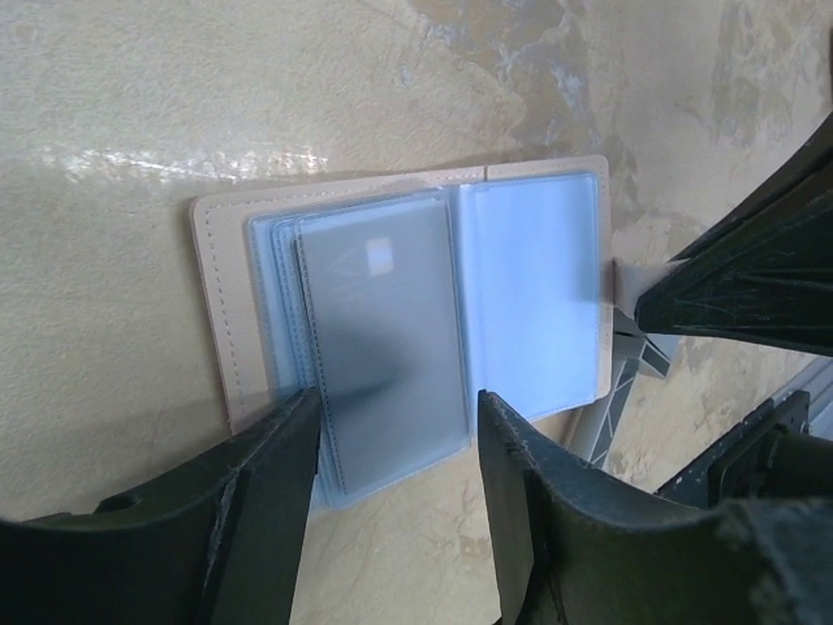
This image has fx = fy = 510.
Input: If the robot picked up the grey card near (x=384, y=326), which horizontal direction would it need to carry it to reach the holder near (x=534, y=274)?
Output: right
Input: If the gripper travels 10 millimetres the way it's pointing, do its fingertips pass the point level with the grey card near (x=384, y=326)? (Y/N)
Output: N
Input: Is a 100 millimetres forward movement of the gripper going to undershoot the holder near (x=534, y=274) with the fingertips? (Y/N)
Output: N
